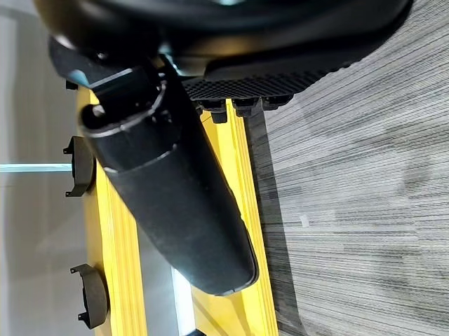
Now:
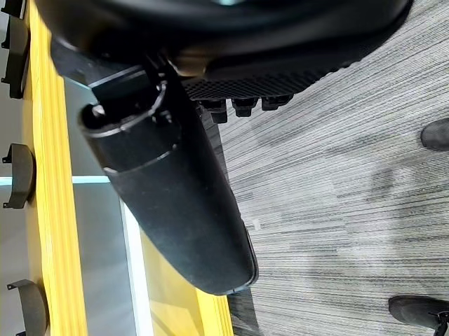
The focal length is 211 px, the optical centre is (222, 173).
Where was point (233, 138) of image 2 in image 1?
[281, 127]
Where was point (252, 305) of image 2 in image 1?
[295, 302]
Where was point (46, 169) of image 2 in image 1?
hidden
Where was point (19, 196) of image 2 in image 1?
[82, 186]
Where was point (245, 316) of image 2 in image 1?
[287, 312]
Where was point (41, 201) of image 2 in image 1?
[101, 192]
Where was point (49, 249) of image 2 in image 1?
[111, 239]
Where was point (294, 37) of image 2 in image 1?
on the gripper
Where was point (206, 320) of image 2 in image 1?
[250, 313]
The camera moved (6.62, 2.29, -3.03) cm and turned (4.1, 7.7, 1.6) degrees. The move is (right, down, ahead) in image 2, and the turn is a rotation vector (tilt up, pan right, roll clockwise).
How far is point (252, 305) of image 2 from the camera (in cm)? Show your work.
In image 1: (295, 302)
Lens distortion: small
Without the rotation = (295, 302) rotated by (-4.1, -7.7, -1.6) degrees = (271, 316)
Disparity in x = 271 - 252 = 19 px
Pixels from centre = 271 - 222 = 49 px
Depth = (focal length * move right - pixels from centre * move ahead) / disparity = (211 * 6.62 - 49 * (-3.03)) / 19 = (1396.82 - (-148.47)) / 19 = 1545.29 / 19 = 81.3 cm
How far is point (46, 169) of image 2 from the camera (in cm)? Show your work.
In image 1: hidden, so can't triangulate
Depth ~ 46.4 cm
